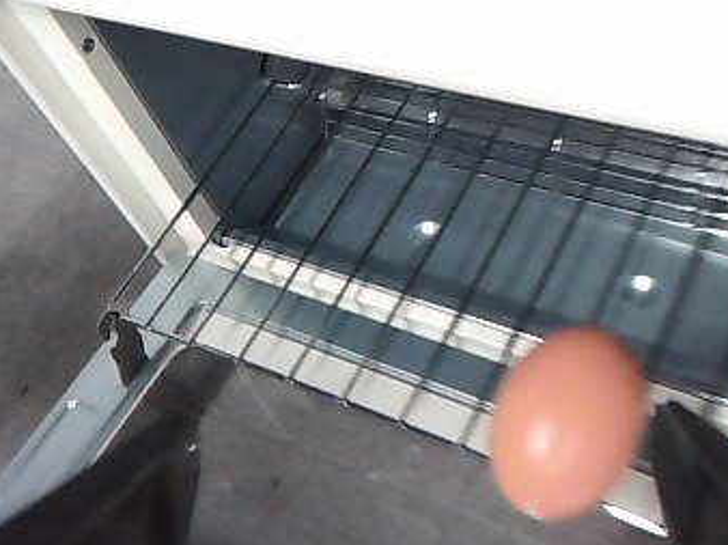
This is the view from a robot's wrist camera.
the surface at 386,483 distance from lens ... 15.7 in.
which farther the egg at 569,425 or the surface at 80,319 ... The surface at 80,319.
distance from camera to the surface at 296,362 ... 16.8 in.
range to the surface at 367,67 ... 9.8 in.
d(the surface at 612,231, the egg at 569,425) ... 5.9 in.
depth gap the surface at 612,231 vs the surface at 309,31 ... 6.5 in.
